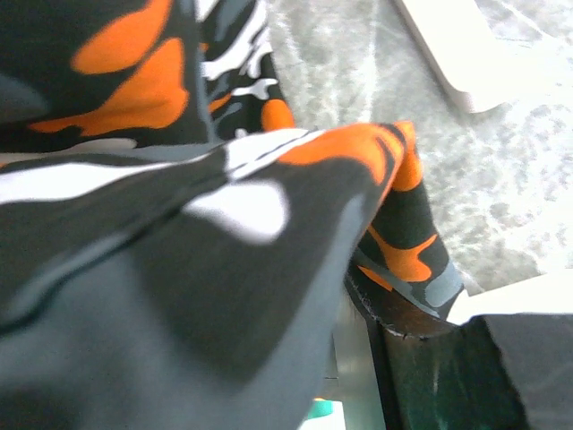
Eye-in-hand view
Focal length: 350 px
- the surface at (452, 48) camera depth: 19.4 centimetres
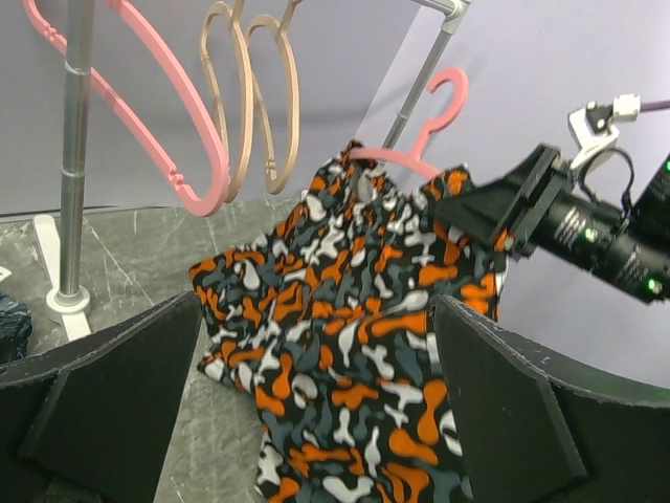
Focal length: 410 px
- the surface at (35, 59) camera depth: 55.5 centimetres
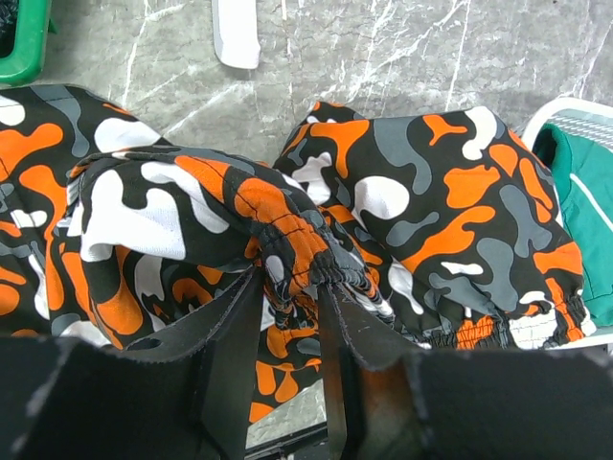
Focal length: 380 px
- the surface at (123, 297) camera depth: 18.4 centimetres
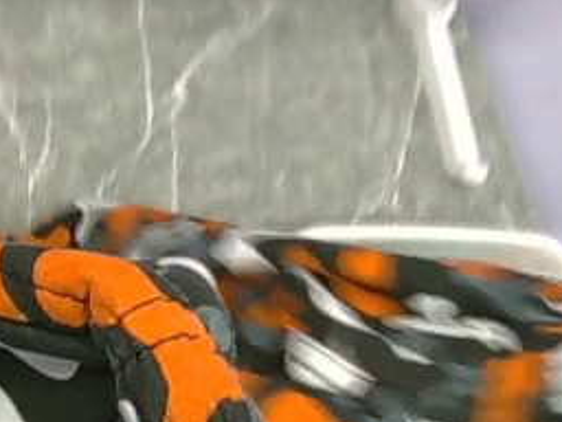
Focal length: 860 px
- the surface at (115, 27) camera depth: 65.3 centimetres
